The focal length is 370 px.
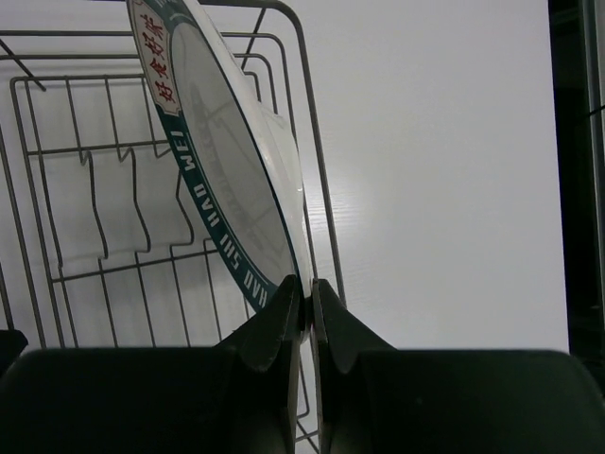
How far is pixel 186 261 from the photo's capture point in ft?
1.230

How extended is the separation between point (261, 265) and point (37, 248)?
0.255 meters

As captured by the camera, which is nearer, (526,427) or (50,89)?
(526,427)

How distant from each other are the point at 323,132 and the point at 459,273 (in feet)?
0.837

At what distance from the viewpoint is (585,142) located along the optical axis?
68.5cm

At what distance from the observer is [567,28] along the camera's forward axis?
696mm

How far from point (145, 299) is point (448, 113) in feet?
1.380

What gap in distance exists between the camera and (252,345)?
80 millimetres

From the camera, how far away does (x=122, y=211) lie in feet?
1.162

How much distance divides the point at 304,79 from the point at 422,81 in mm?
156

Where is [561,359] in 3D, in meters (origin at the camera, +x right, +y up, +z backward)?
(0.023, -0.012, -0.033)

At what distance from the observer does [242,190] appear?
0.180 metres

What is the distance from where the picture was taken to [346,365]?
0.205 ft

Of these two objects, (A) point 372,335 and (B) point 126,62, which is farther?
(B) point 126,62

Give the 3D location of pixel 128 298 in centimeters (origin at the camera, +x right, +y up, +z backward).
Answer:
(-17.5, -6.4, -35.7)

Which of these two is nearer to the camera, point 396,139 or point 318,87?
point 318,87

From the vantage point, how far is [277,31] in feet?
1.325

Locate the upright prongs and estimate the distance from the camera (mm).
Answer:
(95,203), 344 mm
